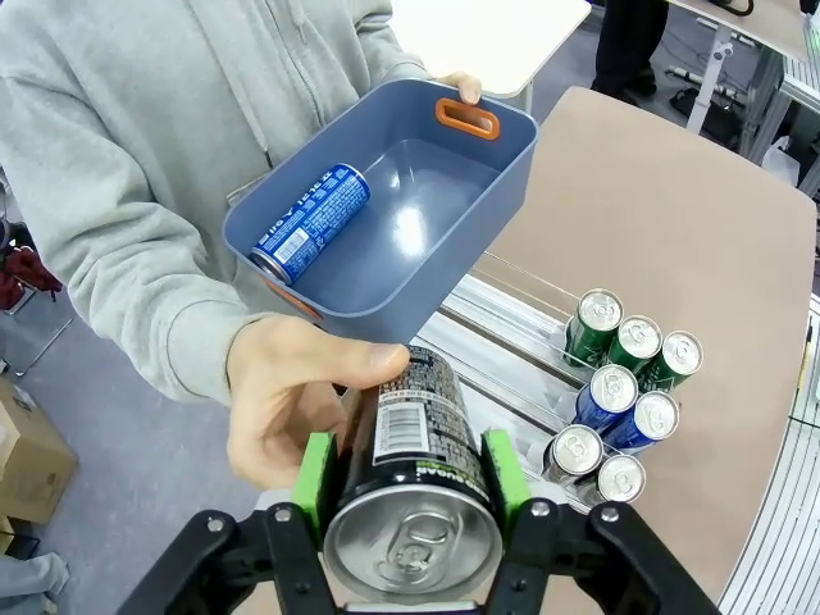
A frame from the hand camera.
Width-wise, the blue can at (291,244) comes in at 5.2 cm.
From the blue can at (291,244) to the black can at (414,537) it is 36.3 cm.
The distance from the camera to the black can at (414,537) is 10.7 cm.
